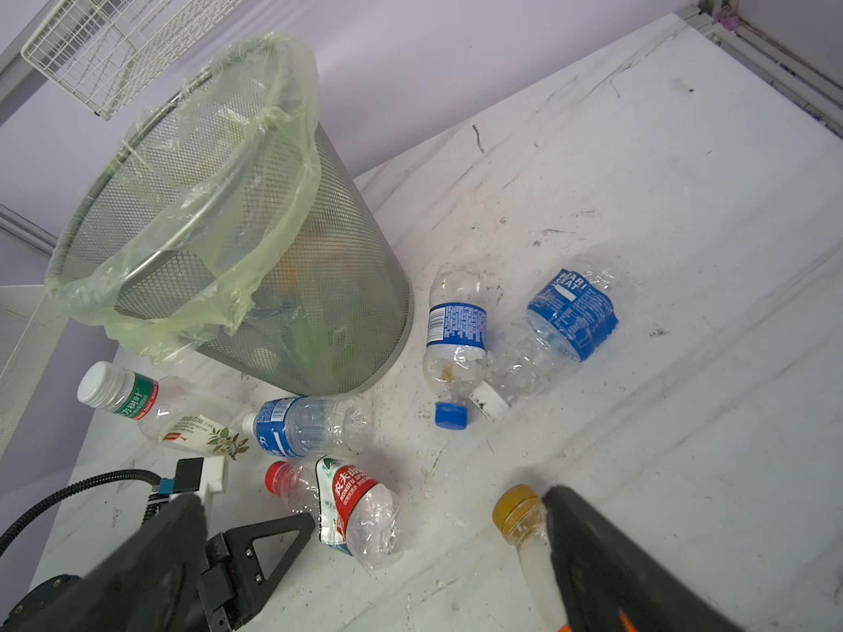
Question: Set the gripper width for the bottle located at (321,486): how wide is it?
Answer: Close to 6.6 cm.

